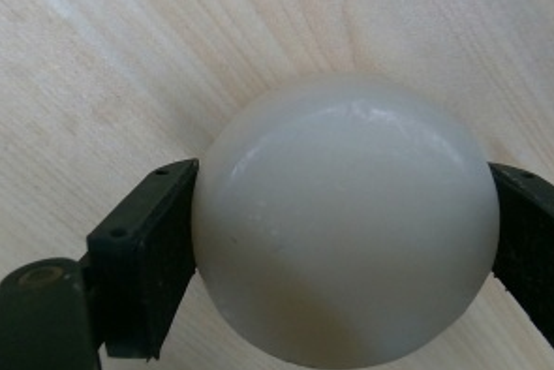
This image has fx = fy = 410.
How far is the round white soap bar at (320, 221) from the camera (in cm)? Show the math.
Physical span ≈ 6.3 cm
Endpoints: (192, 221), (496, 221)
Apparent span = 496 - 192 = 304 px
Depth = focal length × physical span / apparent span = 410 × 6.3 / 304 = 8.5 cm
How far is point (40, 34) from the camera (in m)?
0.106
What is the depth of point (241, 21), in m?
0.110
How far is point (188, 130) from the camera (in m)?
0.117
